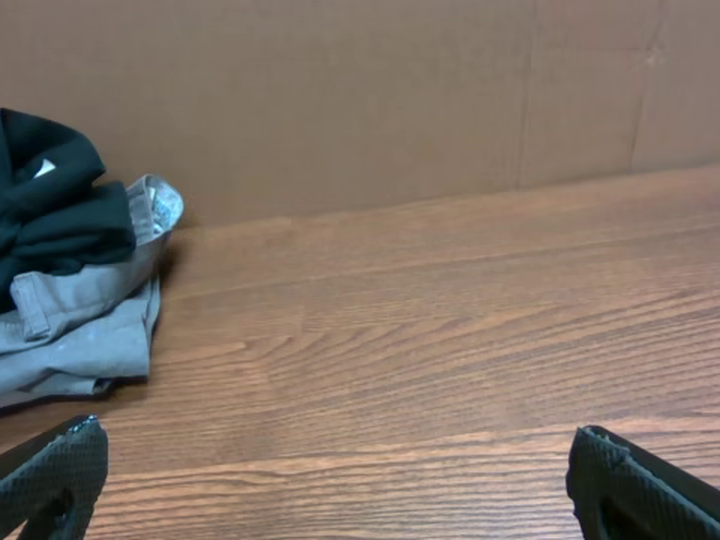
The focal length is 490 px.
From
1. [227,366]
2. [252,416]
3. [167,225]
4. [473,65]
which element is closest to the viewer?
[252,416]

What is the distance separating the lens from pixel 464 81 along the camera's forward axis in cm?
55.2

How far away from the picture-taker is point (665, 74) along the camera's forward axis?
1.881 ft

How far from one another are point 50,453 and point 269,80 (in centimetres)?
51.6

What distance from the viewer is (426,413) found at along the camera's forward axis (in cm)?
32.0

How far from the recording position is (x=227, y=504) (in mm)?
275

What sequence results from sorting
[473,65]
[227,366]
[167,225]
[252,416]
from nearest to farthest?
[252,416] < [227,366] < [167,225] < [473,65]

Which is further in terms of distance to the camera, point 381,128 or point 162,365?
point 381,128

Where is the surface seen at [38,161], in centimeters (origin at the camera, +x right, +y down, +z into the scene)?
(-29.9, -10.1, 43.8)

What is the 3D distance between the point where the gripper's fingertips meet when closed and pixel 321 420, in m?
0.239

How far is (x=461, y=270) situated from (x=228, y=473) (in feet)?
0.912

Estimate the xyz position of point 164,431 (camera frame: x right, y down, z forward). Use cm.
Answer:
(-13.4, 11.1, 32.7)

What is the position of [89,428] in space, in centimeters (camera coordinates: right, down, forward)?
(-5.0, 2.9, 8.7)

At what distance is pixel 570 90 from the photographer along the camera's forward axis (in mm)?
570

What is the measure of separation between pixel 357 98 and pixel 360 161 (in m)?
0.075

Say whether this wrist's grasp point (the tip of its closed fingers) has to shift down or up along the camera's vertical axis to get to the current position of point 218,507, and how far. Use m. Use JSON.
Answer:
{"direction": "down", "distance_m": 0.102}

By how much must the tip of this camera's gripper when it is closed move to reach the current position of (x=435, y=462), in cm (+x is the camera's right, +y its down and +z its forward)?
(4.9, 8.0, 19.3)

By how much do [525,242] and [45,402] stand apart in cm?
45.4

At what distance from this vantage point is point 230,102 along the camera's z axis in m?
0.540

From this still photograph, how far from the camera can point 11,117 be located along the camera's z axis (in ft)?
1.482

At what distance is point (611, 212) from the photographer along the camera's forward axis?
54.3cm

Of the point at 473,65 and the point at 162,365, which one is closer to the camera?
the point at 162,365

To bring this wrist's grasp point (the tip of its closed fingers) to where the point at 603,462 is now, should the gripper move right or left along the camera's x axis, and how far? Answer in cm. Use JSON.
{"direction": "right", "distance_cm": 4.7}

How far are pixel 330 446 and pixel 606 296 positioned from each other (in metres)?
0.265

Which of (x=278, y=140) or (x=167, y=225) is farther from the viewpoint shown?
(x=278, y=140)

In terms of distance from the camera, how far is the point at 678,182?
595 millimetres

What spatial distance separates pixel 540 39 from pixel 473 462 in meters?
0.462
